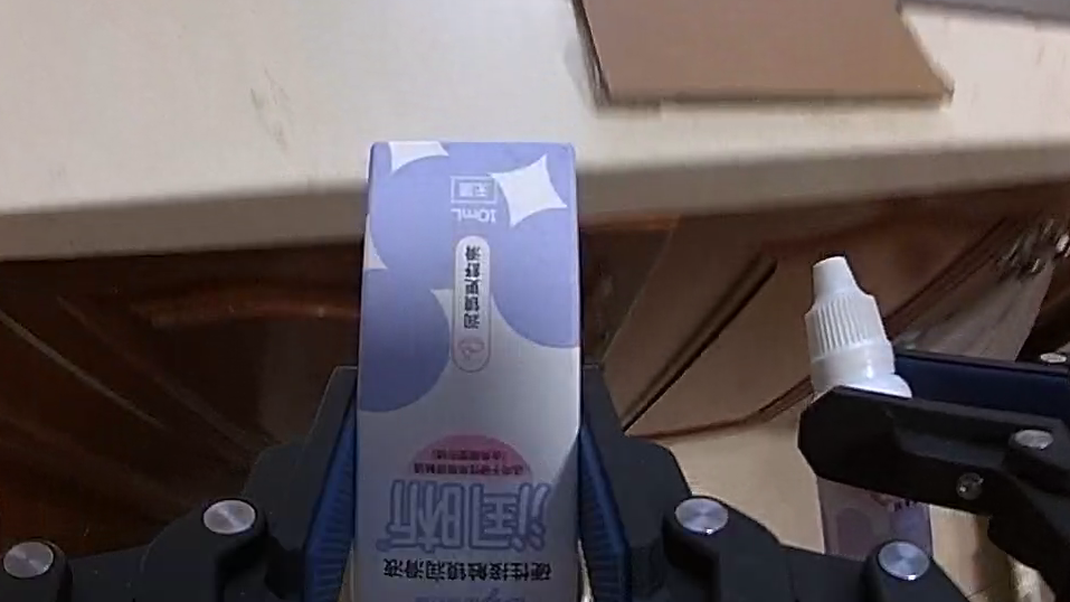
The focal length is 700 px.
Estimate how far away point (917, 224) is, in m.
0.371
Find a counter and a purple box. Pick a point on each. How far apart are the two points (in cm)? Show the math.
Counter: at (217, 81), depth ~ 26.0 cm
Purple box: at (469, 383), depth ~ 10.4 cm
Gap across the image ~ 12.6 cm
Depth gap = 26.0 - 10.4 = 15.6 cm
Total distance = sqrt(gap across the image**2 + depth gap**2) = sqrt(12.6**2 + 15.6**2) = 20.1 cm
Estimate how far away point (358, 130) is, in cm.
24.8
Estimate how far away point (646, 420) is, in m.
0.737
